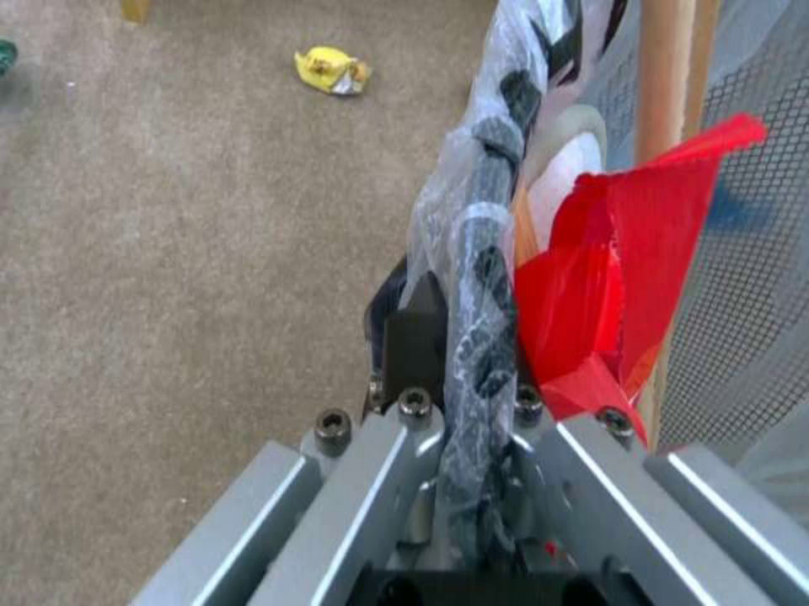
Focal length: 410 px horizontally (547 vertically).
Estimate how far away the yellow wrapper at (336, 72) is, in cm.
56.9
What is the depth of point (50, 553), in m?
0.362
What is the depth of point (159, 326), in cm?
44.8
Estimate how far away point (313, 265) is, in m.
0.510
